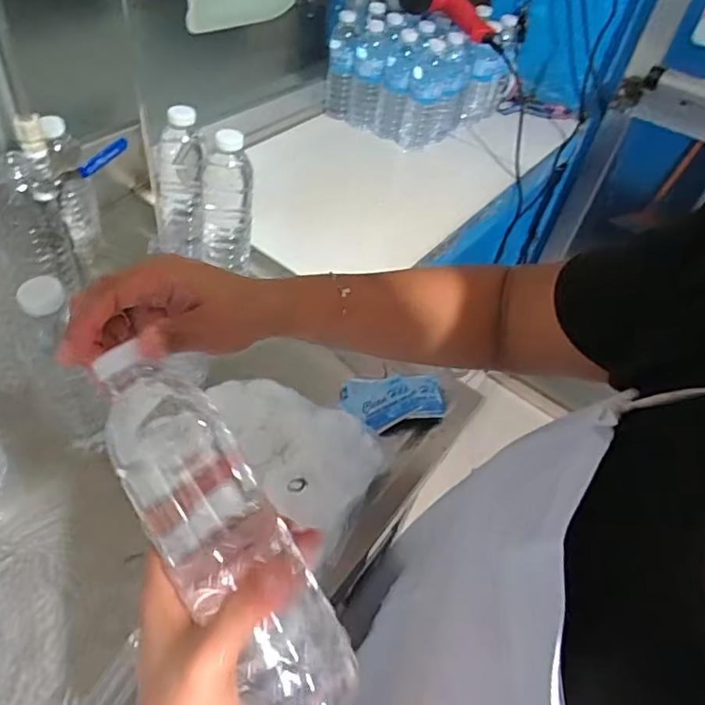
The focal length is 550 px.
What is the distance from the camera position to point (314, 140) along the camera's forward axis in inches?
40.89

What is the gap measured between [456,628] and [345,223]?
3.175 feet

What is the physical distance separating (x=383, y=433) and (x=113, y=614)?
29.0 cm

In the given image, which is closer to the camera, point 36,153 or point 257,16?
point 36,153

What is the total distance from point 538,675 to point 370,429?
0.358m

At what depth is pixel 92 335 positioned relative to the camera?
0.895ft

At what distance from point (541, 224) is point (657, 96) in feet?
1.434

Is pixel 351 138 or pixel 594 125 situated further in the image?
pixel 594 125

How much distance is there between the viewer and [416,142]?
3.409 feet

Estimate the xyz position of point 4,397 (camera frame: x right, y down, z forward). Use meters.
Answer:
(-0.362, 0.044, 0.561)

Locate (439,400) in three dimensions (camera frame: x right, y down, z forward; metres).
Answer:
(0.093, 0.048, 0.620)

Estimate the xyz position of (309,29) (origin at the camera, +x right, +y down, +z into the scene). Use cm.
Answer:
(-8.9, -66.5, 105.7)

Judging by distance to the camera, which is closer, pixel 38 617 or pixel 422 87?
pixel 38 617

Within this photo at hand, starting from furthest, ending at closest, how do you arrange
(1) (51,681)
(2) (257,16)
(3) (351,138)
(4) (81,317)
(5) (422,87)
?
(3) (351,138)
(5) (422,87)
(2) (257,16)
(1) (51,681)
(4) (81,317)

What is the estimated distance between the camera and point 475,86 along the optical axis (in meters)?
1.078

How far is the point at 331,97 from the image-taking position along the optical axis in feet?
3.487

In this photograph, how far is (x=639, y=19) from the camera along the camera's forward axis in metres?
1.051

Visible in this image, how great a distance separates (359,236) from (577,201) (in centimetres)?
58.9

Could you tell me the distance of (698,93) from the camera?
1036 mm

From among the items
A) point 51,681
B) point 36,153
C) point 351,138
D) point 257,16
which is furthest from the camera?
point 351,138

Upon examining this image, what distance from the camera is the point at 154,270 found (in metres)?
0.294

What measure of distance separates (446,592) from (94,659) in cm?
30.6

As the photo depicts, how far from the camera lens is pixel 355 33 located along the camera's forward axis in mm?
988
